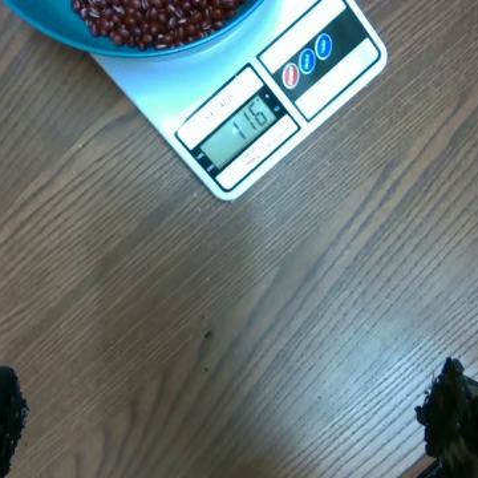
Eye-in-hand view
1. what's the in-plane offset to the scale near x=239, y=94 from the tool tip's line
Answer in millimetres. Positive means right and up.
[+4, +33]
2. Project the fingertip-to-scale near x=239, y=94 vector onto the approach axis: how long is it (millimetres)?
225
